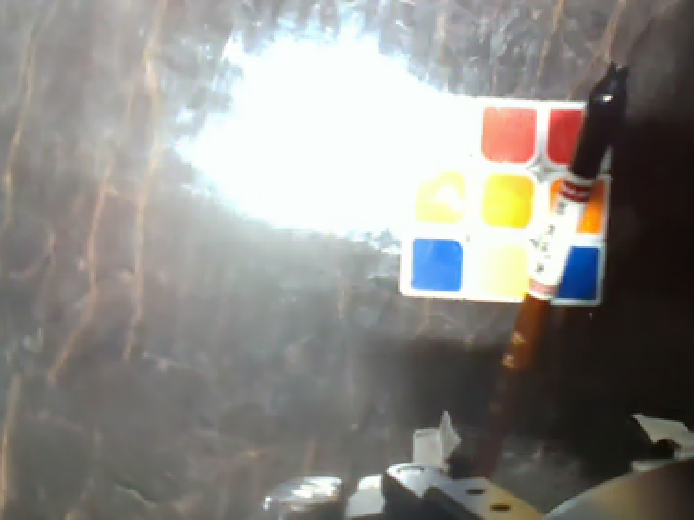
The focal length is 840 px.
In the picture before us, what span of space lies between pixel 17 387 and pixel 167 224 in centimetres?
8.0

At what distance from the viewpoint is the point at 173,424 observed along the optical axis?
301mm

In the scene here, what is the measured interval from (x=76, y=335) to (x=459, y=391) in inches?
5.32

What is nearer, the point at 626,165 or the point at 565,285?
the point at 565,285

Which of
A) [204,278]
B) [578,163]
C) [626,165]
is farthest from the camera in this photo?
[204,278]

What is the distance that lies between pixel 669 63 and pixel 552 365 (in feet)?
0.35

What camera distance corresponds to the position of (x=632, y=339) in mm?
279

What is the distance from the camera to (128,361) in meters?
0.30

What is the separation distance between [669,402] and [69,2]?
9.53 inches

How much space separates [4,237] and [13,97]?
4.8cm

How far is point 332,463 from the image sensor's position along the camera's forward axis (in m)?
0.30

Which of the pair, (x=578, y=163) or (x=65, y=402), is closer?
(x=578, y=163)

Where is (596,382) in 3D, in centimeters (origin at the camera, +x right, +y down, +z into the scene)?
(8.5, 4.2, 28.2)

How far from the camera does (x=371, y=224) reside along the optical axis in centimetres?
28.4

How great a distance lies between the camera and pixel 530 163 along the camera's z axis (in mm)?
220

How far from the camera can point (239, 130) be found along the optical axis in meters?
0.28

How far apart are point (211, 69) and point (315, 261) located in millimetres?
73

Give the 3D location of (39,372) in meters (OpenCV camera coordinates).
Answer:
(-0.108, 0.040, 0.304)

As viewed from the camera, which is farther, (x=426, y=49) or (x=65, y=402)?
(x=65, y=402)

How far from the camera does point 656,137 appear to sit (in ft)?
0.89

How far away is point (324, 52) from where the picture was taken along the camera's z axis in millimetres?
279

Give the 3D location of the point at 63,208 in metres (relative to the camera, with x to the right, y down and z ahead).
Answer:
(-0.097, -0.018, 0.295)

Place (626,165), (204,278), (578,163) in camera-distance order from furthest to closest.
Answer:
(204,278) → (626,165) → (578,163)
